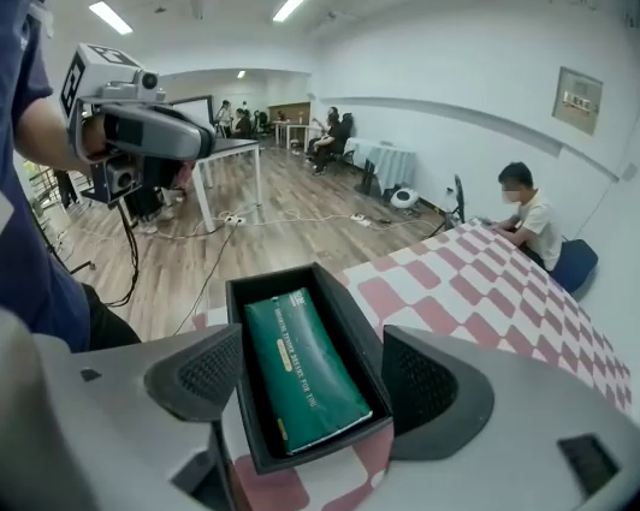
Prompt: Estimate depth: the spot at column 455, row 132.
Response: Approximately 169 centimetres.

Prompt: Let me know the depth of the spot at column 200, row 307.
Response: Approximately 107 centimetres.

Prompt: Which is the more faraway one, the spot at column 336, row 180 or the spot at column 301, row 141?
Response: The spot at column 301, row 141.

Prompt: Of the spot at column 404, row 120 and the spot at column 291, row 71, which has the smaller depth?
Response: The spot at column 404, row 120.

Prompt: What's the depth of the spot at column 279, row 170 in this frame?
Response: Approximately 314 centimetres.

